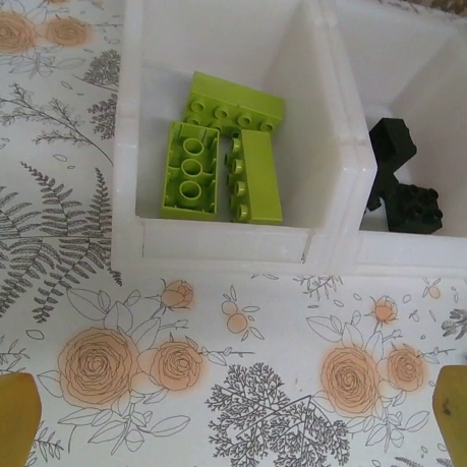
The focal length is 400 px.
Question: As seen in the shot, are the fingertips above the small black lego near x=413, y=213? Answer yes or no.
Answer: no

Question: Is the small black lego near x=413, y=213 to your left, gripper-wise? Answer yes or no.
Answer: no

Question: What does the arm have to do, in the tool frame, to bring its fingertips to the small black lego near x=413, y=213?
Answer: right 12.7 cm, down 2.9 cm, forward 18.9 cm

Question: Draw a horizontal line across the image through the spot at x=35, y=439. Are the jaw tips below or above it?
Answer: above

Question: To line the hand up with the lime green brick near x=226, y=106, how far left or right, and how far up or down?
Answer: left 0.4 cm, up 4.0 cm

